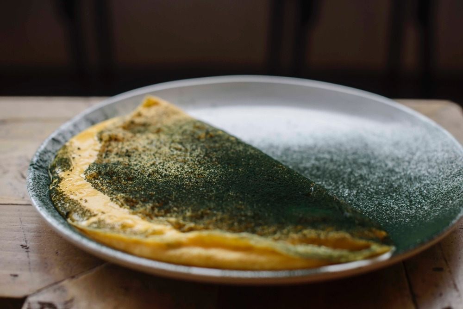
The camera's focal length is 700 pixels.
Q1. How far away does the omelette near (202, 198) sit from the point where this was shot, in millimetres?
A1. About 391mm

